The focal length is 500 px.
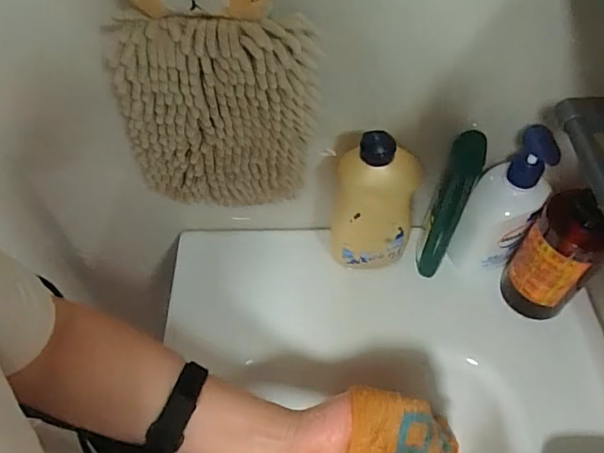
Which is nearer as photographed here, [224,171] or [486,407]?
[224,171]

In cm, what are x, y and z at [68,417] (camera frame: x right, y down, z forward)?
(-16.8, 13.7, 35.8)

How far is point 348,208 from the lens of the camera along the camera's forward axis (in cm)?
50.8

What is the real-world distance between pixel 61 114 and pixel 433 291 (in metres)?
0.461

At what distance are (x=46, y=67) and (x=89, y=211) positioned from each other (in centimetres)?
20.7

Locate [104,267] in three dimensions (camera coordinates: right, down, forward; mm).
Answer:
(-272, 56, 688)

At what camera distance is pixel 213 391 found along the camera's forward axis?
1.315 feet

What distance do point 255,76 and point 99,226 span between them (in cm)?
37.1

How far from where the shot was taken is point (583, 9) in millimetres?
425

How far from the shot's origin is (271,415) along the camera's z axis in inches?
15.59

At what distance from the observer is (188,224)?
0.640m

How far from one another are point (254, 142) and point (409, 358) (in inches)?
11.21

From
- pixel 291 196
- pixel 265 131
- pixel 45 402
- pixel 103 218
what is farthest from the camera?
pixel 103 218

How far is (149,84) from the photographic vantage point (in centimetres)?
39.0

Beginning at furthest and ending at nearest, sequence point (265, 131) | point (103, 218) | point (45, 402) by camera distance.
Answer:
1. point (103, 218)
2. point (265, 131)
3. point (45, 402)

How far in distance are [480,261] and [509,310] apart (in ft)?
0.212

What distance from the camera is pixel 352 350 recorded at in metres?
0.557

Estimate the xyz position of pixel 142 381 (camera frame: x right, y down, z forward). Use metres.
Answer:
(-0.118, 0.115, 0.369)

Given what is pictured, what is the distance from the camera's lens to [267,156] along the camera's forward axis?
17.70 inches

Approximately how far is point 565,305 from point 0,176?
2.177ft

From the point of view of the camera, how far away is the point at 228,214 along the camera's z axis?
0.639 m

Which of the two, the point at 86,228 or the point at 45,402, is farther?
the point at 86,228

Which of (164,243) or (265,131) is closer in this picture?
(265,131)
